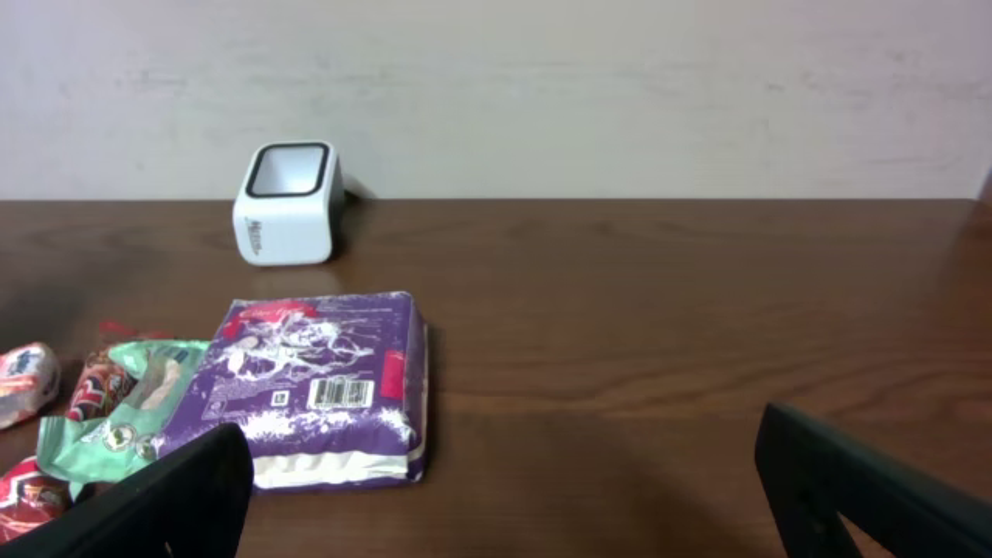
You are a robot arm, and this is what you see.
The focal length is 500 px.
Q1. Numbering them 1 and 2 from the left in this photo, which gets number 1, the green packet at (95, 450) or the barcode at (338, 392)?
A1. the green packet

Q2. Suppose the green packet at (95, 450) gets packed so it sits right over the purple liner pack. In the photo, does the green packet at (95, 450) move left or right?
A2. right

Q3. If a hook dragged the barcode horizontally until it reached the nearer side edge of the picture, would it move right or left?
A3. left

